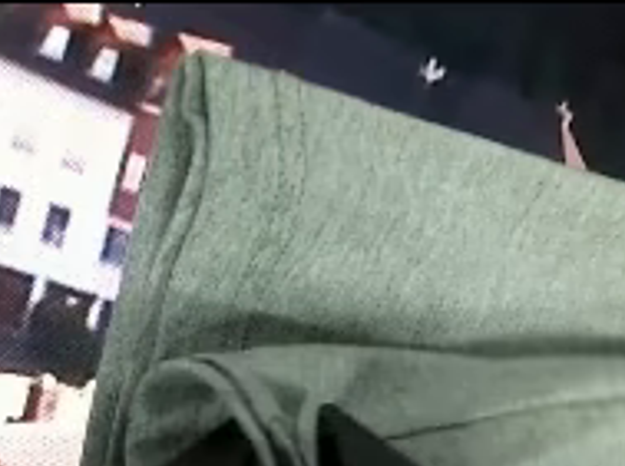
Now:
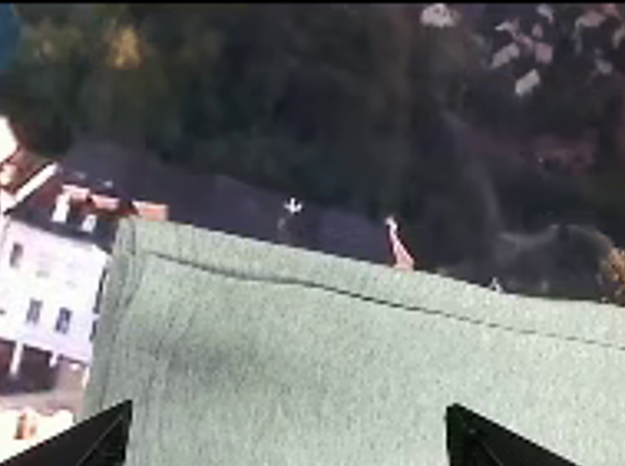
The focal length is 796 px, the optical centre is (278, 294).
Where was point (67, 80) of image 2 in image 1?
out of view
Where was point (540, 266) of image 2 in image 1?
out of view
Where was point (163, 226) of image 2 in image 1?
[226, 80]
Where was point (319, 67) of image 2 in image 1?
out of view
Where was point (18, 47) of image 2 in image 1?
out of view
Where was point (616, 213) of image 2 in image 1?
out of view
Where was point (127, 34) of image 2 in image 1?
out of view
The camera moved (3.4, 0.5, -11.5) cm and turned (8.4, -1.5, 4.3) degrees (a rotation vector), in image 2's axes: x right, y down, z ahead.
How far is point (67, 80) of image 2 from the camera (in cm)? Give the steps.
Match in image 1: out of view, so can't triangulate
Estimated depth ≈ 29.2 cm
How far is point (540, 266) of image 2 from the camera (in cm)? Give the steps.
Match in image 1: out of view, so can't triangulate
Estimated depth ≈ 38.2 cm
